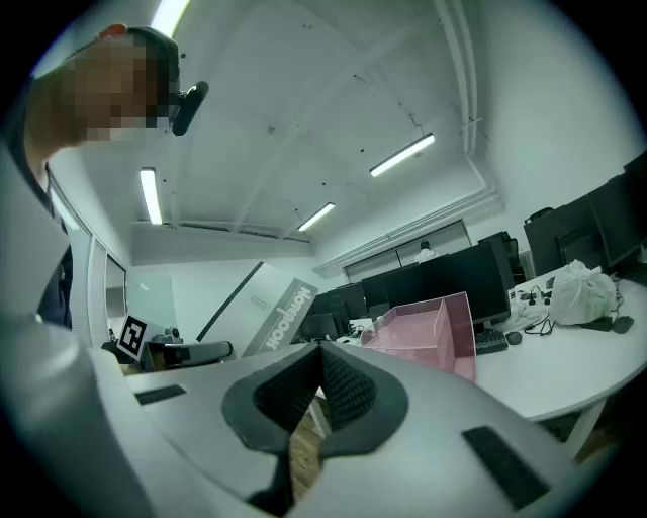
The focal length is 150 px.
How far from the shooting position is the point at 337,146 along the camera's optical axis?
2.255 meters

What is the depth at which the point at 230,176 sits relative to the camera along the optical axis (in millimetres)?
2214

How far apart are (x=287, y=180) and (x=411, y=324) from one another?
3068 millimetres

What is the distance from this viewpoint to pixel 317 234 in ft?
16.246

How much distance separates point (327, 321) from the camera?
51.64 inches

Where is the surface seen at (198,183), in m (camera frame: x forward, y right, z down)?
(2.055, -2.180, -1.338)

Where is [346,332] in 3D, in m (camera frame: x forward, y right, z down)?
(1.347, 0.209, 0.674)

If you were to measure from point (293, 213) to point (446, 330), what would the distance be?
13.091 feet

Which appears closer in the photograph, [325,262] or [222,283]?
[222,283]

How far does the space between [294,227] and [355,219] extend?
5.541ft

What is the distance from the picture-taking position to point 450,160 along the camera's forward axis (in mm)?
2315

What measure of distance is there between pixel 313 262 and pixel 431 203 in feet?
12.058

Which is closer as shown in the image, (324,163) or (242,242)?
(324,163)

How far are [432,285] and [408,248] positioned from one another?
3367 millimetres

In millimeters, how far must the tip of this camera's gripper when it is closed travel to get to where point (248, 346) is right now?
167

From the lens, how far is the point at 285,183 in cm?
283.3

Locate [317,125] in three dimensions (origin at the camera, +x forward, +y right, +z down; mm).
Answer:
(1814, -88, -1971)

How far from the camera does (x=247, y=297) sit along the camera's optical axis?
25.0 centimetres

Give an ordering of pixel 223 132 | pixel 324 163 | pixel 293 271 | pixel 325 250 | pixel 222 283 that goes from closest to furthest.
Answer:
1. pixel 223 132
2. pixel 324 163
3. pixel 222 283
4. pixel 293 271
5. pixel 325 250

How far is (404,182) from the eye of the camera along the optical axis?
10.053ft

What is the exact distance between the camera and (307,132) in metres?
1.880

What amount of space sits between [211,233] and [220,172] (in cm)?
169.4

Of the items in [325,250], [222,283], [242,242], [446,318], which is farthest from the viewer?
[325,250]

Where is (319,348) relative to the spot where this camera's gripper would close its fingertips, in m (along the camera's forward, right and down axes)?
(-0.009, 0.004, 0.008)

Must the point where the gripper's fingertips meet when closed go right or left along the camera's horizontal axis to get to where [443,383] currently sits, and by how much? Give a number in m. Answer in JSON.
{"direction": "right", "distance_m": 0.060}

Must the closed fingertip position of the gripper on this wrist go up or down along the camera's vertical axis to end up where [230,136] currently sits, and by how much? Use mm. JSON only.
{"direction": "up", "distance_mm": 1757}

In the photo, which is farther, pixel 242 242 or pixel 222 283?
pixel 242 242
